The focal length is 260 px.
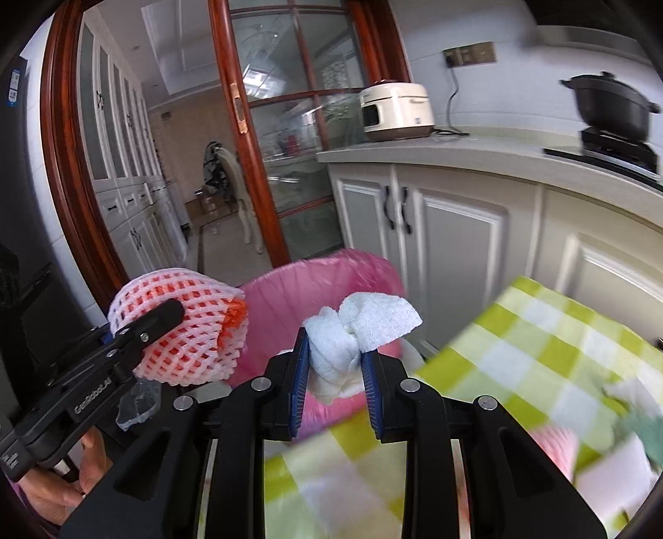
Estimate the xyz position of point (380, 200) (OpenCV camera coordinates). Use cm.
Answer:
(13.5, -20.9, 70.6)

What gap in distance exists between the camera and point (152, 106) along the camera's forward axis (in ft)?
9.136

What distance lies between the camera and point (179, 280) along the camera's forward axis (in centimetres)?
16.1

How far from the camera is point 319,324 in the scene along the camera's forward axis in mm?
116

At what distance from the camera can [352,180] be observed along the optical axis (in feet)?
2.613

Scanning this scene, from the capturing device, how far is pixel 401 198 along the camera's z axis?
2.046 ft

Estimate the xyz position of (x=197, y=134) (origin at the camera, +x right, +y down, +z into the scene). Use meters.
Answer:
(-2.618, -2.690, 3.901)

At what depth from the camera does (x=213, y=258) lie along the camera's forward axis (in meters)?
2.505

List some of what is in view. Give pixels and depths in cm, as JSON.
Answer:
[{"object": "green-and-white checked cloth", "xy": [538, 352], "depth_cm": 22.8}, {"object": "crumpled white tissue", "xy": [356, 326], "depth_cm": 11.4}, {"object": "pink-lined bin", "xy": [289, 299], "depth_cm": 41.1}]

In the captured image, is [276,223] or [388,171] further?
[276,223]

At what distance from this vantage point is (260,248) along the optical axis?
2.289 meters

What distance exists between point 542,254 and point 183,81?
4.787m

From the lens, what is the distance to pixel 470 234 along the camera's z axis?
477mm

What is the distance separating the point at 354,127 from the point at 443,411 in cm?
126.4

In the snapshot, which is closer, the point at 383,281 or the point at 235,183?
the point at 383,281

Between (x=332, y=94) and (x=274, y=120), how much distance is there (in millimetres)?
310

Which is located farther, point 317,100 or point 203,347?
point 317,100

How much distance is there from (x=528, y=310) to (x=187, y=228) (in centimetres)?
471.6
